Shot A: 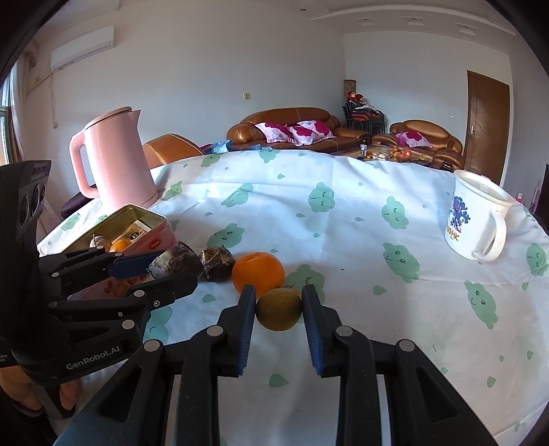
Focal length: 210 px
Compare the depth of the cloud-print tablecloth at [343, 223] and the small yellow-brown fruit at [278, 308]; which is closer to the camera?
The small yellow-brown fruit.
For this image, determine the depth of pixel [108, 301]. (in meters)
0.086 m.
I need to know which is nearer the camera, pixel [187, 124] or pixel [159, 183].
Pixel [159, 183].
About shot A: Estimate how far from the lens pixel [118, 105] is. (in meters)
1.471 m.
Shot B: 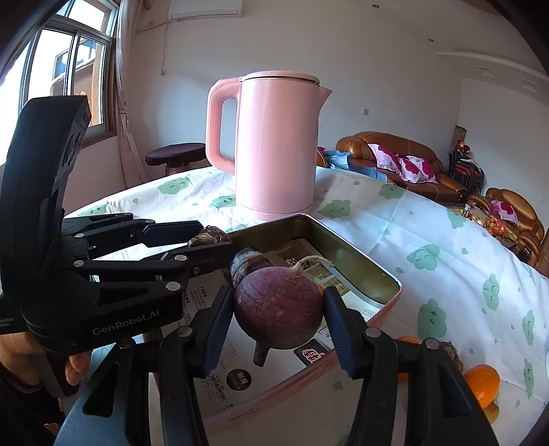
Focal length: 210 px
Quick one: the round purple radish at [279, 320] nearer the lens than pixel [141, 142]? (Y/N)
Y.
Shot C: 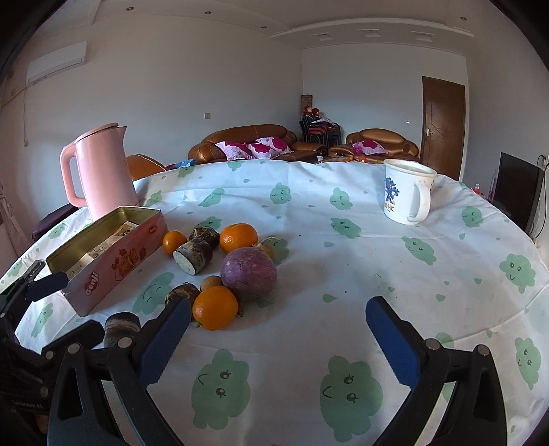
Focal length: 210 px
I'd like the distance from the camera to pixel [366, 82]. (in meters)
3.230 m.
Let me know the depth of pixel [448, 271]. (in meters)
0.197 m.
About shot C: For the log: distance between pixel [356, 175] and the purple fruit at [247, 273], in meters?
0.347 m.
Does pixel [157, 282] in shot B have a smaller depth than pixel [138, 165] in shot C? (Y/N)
Y.
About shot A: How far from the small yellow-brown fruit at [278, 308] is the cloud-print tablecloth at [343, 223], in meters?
0.198 m.
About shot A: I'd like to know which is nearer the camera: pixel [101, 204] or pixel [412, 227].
Pixel [412, 227].
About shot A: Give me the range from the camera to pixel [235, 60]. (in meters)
2.080 m.
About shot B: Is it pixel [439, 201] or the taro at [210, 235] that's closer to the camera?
The taro at [210, 235].
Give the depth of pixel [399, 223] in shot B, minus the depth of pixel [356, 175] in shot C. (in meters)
-0.114 m.
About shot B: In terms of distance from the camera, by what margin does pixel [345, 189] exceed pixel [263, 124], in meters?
0.112 m.
